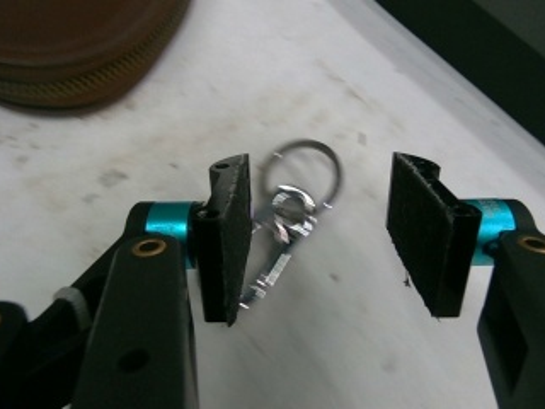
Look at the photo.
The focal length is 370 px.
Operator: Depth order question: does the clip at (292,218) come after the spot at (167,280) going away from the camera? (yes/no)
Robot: yes
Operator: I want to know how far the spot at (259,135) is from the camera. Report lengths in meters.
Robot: 0.142 m
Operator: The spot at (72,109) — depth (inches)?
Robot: 5.3 in
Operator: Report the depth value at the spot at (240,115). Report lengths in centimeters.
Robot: 14.5 cm
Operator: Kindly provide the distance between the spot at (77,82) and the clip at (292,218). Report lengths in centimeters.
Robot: 8.4 cm
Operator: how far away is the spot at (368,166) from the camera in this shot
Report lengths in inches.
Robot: 5.6 in
